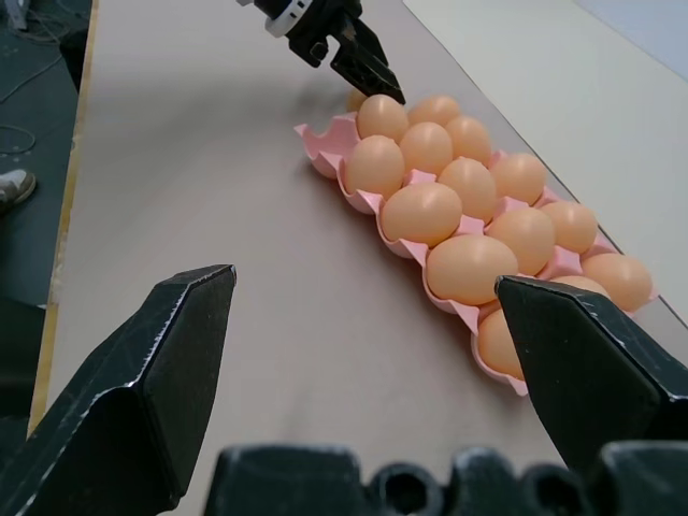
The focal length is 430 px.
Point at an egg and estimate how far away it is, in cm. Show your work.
Location: (421, 214)
Opposite edges: (382, 207), (459, 218)
Size in pixels = √((459 - 382)² + (218 - 207)²) = 78 px
Physical size ≈ 4.8 cm
Distance = focal length × physical size / size in pixels = 430 × 4.8 / 78 = 26.5 cm
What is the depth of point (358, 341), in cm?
23.5
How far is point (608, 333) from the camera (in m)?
0.066
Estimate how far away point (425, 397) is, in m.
0.220
